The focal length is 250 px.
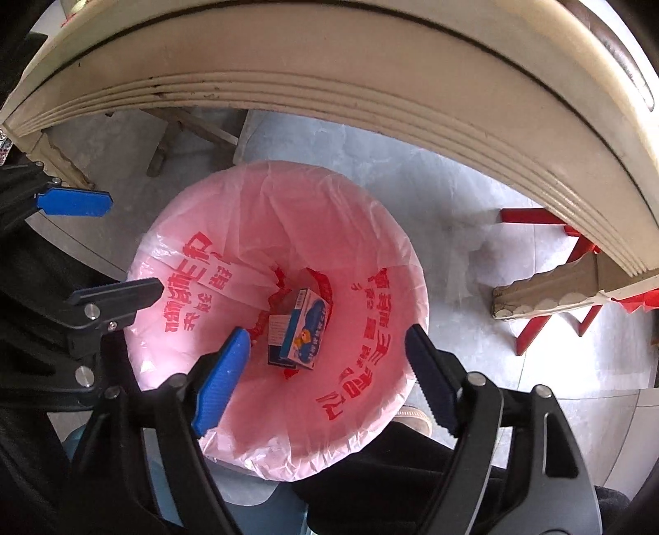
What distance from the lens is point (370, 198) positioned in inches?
8.00

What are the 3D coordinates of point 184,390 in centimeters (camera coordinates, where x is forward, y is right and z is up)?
(6.6, -4.8, -4.1)

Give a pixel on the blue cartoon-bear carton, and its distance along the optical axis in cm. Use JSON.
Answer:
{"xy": [307, 329], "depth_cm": 35.8}

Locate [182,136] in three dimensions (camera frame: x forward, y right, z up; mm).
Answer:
(534, -397, 348)

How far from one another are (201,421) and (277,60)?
6.23 inches

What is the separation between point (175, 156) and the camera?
51.8cm

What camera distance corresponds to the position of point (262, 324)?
1.296 feet

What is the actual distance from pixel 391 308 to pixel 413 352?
0.122 m

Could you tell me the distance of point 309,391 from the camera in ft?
0.902

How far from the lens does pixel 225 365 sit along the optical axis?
0.291ft

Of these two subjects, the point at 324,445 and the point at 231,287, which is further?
the point at 231,287

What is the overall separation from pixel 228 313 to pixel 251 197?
0.547ft

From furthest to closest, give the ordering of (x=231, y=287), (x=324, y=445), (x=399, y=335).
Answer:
(x=231, y=287), (x=399, y=335), (x=324, y=445)

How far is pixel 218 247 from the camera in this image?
0.260 m

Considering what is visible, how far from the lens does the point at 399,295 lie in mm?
210

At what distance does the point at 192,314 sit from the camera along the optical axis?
9.90 inches

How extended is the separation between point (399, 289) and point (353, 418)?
11.5 cm

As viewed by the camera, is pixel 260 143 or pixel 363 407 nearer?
pixel 363 407
